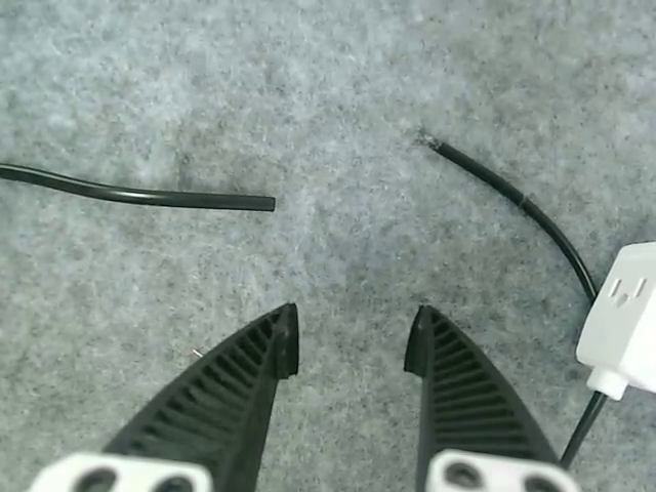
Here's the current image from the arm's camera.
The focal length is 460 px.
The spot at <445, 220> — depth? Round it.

18 cm.

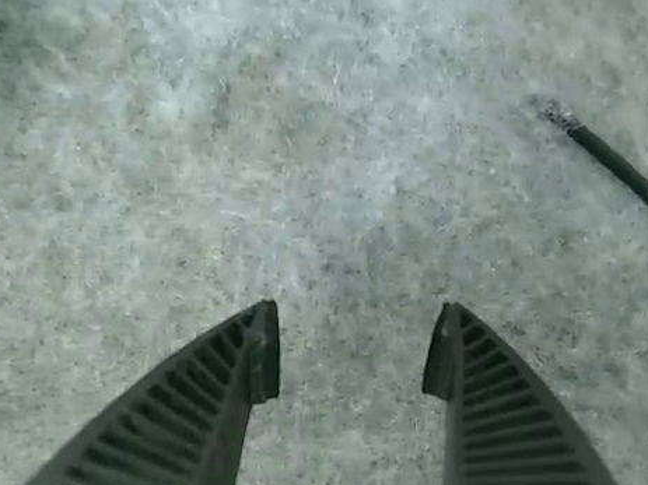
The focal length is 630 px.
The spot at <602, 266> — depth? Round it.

18 cm.

